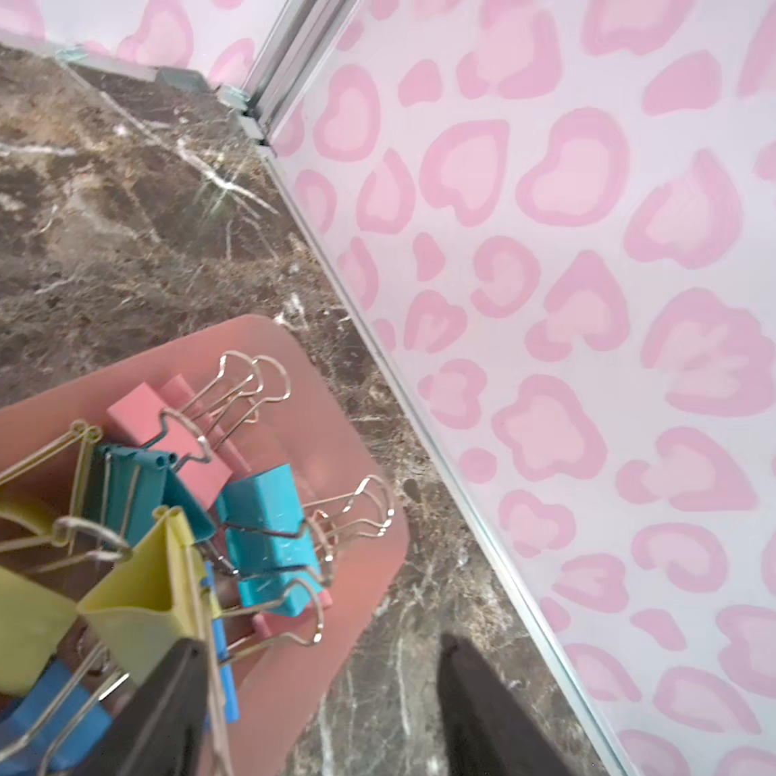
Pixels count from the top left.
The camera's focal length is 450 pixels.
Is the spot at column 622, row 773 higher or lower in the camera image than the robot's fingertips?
lower
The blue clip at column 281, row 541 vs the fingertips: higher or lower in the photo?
higher
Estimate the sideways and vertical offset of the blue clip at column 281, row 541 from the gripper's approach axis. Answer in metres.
left 0.016; down 0.035
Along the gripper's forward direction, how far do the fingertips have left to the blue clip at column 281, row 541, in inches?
2.8
